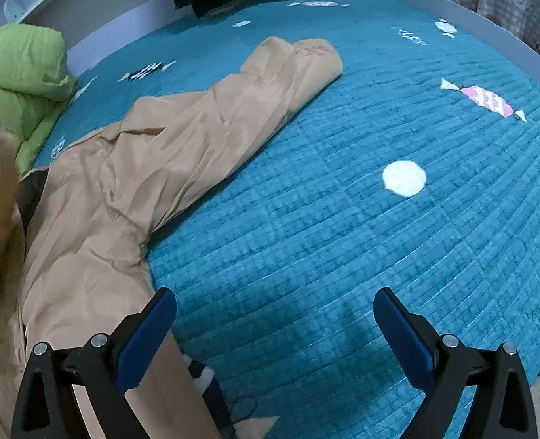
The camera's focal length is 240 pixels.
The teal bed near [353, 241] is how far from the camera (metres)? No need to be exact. 0.18
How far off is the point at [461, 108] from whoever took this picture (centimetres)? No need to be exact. 23
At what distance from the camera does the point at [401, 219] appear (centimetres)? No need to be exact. 18
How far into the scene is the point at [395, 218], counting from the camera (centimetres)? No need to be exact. 18
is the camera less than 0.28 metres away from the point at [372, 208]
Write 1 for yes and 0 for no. 1
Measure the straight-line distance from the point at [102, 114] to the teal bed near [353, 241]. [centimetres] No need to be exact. 52
